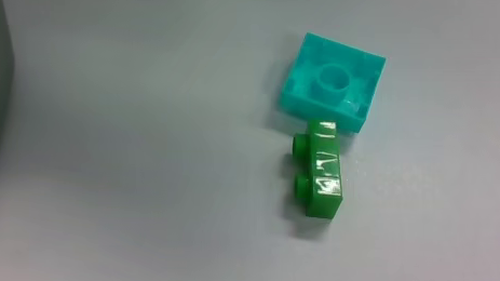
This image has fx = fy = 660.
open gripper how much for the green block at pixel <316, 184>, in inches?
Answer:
Around 0.5 inches across.
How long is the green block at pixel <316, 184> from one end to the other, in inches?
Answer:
It's 1.3 inches long.
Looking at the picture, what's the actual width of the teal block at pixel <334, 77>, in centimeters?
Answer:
I'd put it at 3.1 centimeters.
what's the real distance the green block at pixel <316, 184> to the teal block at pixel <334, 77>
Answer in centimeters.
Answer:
Somewhere around 5.0 centimeters.
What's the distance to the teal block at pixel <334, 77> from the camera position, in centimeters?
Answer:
The teal block at pixel <334, 77> sits about 25.2 centimeters away.
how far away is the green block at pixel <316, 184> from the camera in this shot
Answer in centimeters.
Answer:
Somewhere near 22.0 centimeters.
